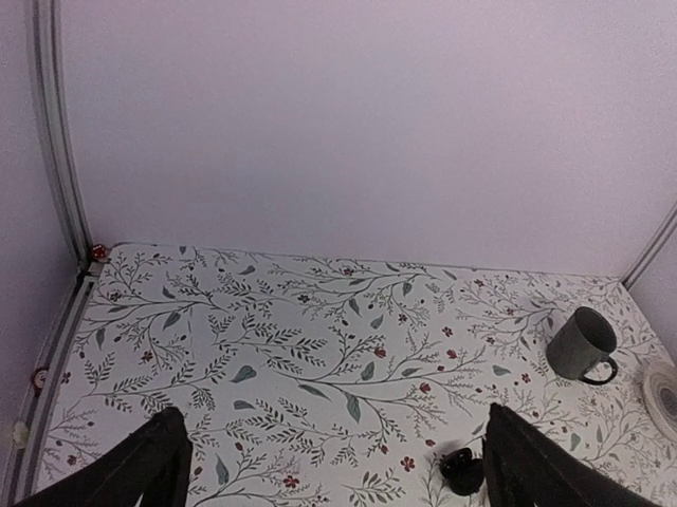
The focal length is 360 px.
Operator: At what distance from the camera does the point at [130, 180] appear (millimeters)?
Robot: approx. 431 millimeters
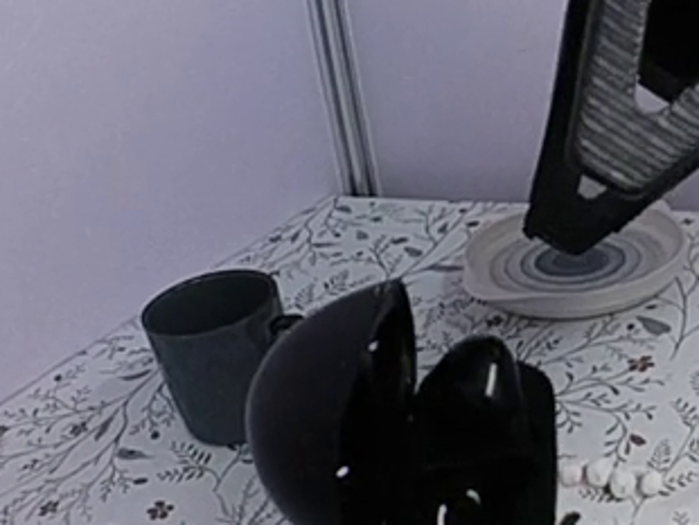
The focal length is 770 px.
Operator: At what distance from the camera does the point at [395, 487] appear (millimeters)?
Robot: approx. 92 millimeters
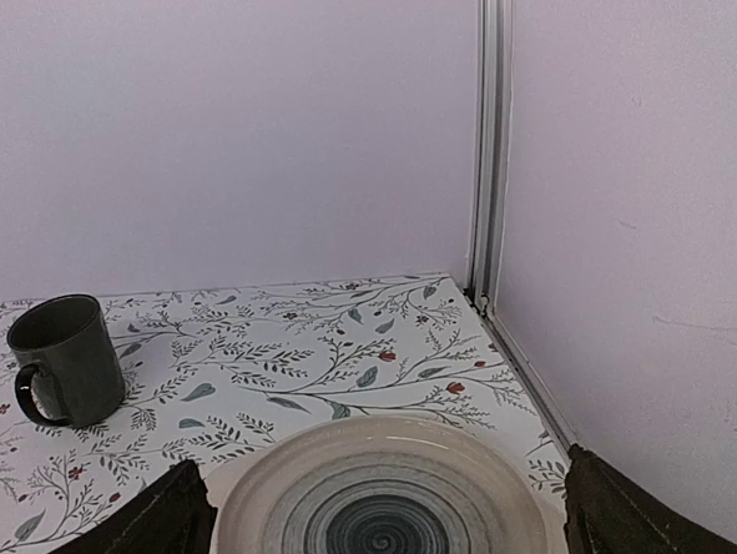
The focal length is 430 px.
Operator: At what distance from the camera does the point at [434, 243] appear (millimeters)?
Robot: approx. 532 millimeters
